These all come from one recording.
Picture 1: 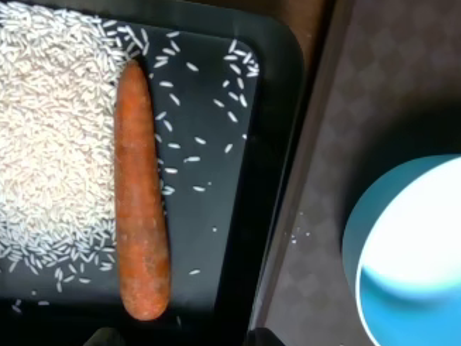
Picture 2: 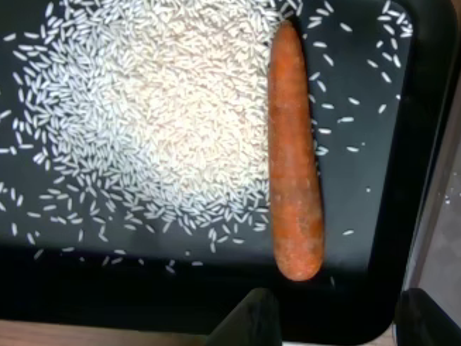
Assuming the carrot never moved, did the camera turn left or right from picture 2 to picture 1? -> right
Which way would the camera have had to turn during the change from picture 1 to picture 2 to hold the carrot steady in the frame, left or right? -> right
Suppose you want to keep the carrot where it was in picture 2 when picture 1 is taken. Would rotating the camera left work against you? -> no
